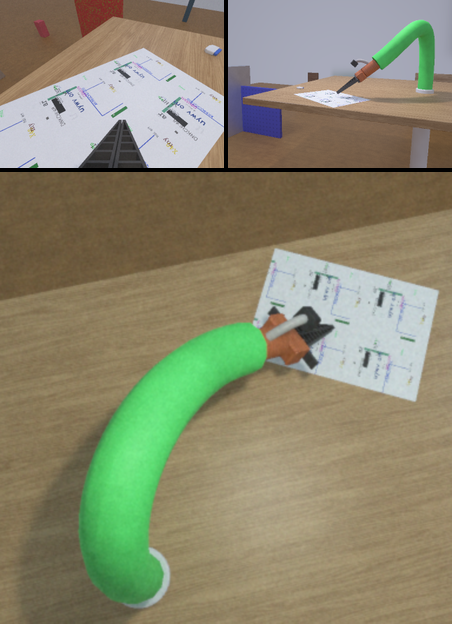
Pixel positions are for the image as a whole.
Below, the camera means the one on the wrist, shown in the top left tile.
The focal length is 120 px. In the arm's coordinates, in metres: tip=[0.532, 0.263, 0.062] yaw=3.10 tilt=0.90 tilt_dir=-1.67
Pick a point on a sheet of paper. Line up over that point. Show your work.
Sheet of paper: pixel (80, 115)
Spot straight below the gripper: (121, 132)
Offset right in the image ≈ -0.055 m
Offset up in the image ≈ 0.020 m
Image right, in the arm's axes = (cos(yaw), sin(yaw)) = (cos(3.10), sin(3.10)) = (-0.999, 0.042)
Image up, in the arm's axes = (-sin(yaw), cos(yaw)) = (-0.042, -0.999)
Move = offset right * image right + offset up * image up = -0.055 * (-0.999, 0.042) + 0.020 * (-0.042, -0.999) = (0.054, -0.022) m
Target = tip + move = (0.532, 0.263) + (0.054, -0.022) = (0.586, 0.241) m
Distance to move = sqrt(0.054^2 + (-0.022)^2) = 0.058 m
Lined up already (within 0.02 m)? 0.058 >= 0.02, so no
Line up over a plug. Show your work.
Plug: pixel (212, 50)
Spot straight below the gripper: (121, 132)
Offset right in the image ≈ 0.194 m
Offset up in the image ≈ 0.197 m
Image right, in the arm's axes = (cos(yaw), sin(yaw)) = (cos(3.10), sin(3.10)) = (-0.999, 0.042)
Image up, in the arm's axes = (-sin(yaw), cos(yaw)) = (-0.042, -0.999)
Move = offset right * image right + offset up * image up = 0.194 * (-0.999, 0.042) + 0.197 * (-0.042, -0.999) = (-0.202, -0.189) m
Target = tip + move = (0.532, 0.263) + (-0.202, -0.189) = (0.330, 0.074) m
Distance to move = sqrt((-0.202)^2 + (-0.189)^2) = 0.277 m
Lined up already (within 0.02 m)? 0.277 >= 0.02, so no
